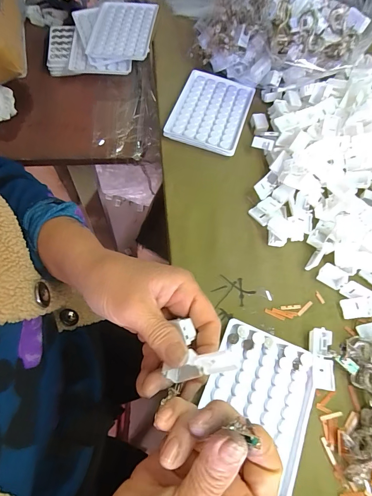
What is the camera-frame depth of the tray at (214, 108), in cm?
43.0
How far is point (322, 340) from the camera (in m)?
0.303
